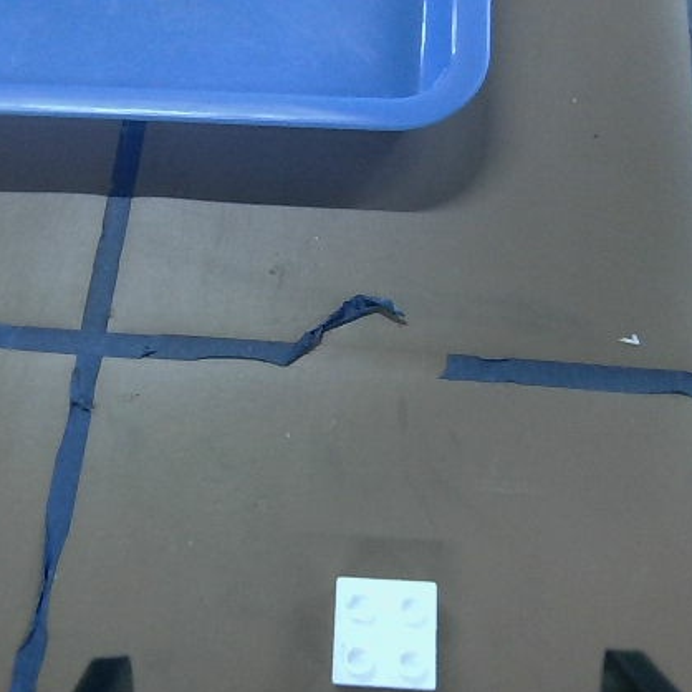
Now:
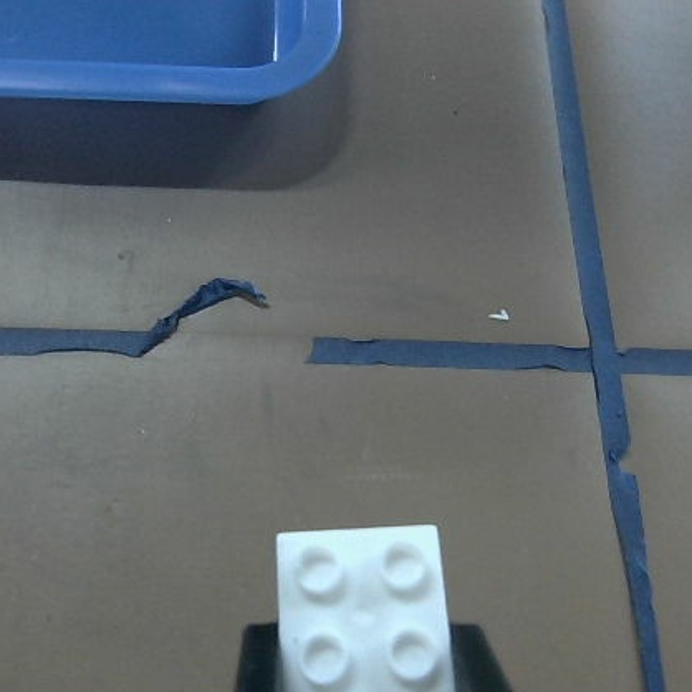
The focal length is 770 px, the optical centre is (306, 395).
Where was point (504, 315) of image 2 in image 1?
[634, 339]
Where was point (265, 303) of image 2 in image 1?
[404, 320]
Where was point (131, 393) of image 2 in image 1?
[278, 399]
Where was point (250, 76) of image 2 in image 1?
[398, 106]
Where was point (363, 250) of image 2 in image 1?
[498, 272]
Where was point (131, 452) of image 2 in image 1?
[277, 454]
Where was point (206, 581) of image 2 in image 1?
[341, 576]
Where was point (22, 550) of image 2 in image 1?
[180, 536]
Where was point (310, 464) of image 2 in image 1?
[440, 474]
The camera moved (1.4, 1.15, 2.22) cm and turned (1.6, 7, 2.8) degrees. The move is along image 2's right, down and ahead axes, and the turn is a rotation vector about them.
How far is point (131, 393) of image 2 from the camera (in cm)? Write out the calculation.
Same point in image 1: (278, 399)
Lens distortion: small
Without the rotation = (278, 399) rotated by (-1.6, -7, -2.8) degrees = (184, 424)
Shift in x = 184 − 131 = 53 px
Pixels from centre = 184 − 306 = -122 px
Depth = (focal length × move right − pixels from centre × move ahead) ÷ shift = (770 × 1.4 − (-122) × 2.22) ÷ 53 = (1078 − (-270.84)) ÷ 53 = 1348.84 ÷ 53 = 25.4 cm
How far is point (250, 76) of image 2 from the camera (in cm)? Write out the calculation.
Same point in image 1: (398, 106)
Lens distortion: small
Without the rotation = (398, 106) rotated by (-1.6, -7, -2.8) degrees = (290, 130)
Shift in y = 130 − 76 = 54 px
Pixels from centre = 130 − 395 = -265 px
Depth = (focal length × move down − pixels from centre × move ahead) ÷ shift = (770 × 1.15 − (-265) × 2.22) ÷ 54 = (885.5 − (-588.3)) ÷ 54 = 1473.8 ÷ 54 = 27.3 cm
